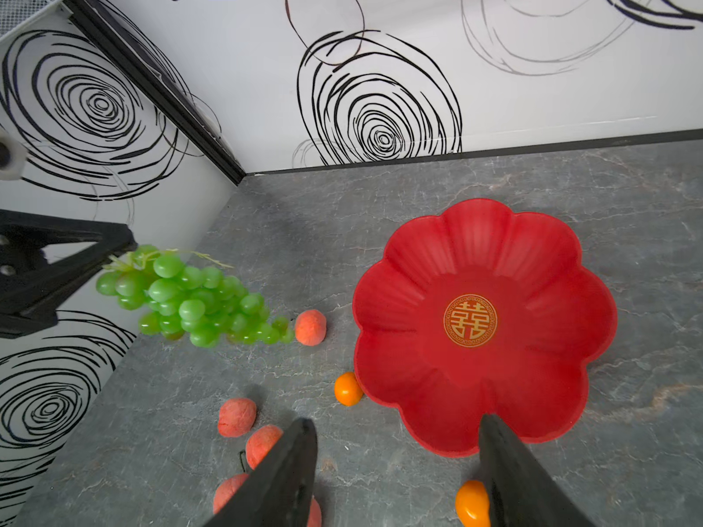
Query: Quick one: depth of the peach?
Result: 0.374m
Query: Quick one: depth of the fruit bowl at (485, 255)?
Result: 0.363m
Query: Quick one: depth of the green grapes?
Result: 0.234m
Query: To get my fingers lined up with the peach, which way and how far do I move sideways?
Result: left 0.103m
Query: What lateral correction lines the TCP up with the fruit bowl?
Result: right 0.114m
